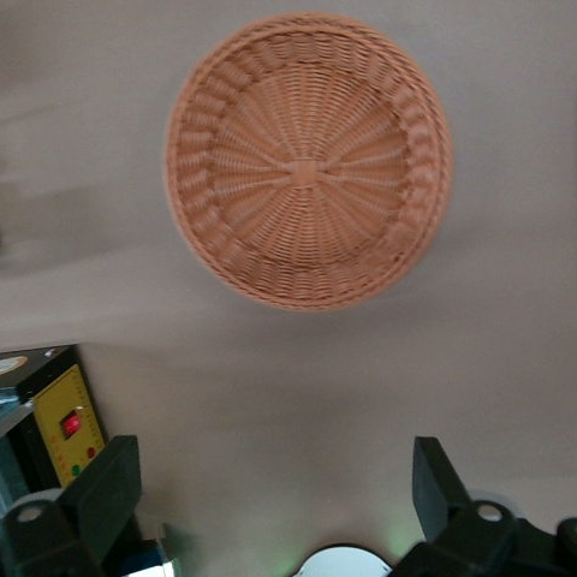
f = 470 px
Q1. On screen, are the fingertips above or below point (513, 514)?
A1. above

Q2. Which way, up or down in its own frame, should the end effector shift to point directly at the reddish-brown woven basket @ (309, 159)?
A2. up

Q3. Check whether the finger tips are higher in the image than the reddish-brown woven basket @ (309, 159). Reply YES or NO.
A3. NO

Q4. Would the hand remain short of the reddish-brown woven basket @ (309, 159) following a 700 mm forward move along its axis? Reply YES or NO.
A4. NO

